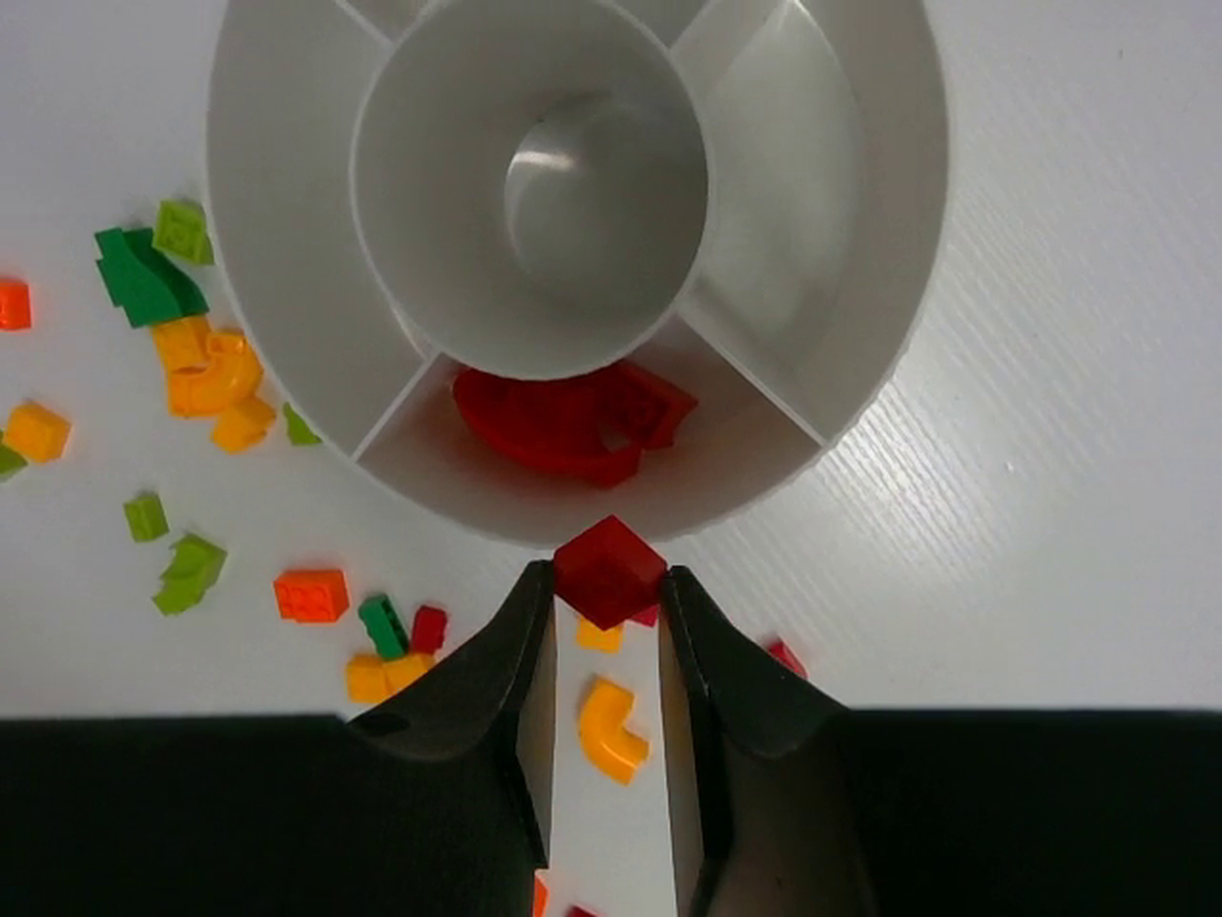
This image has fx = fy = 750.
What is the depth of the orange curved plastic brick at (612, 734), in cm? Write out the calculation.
Physical size ≈ 3.2 cm
Edge pixels: (597, 767), (632, 696)
Size in the image = √((632 - 597)² + (767 - 696)²) = 79 px
Distance = focal length × physical size / size in the image = 750 × 3.2 / 79 = 30.4 cm
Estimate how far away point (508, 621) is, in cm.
10.8
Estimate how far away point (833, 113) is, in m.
0.21
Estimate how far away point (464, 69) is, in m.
0.14
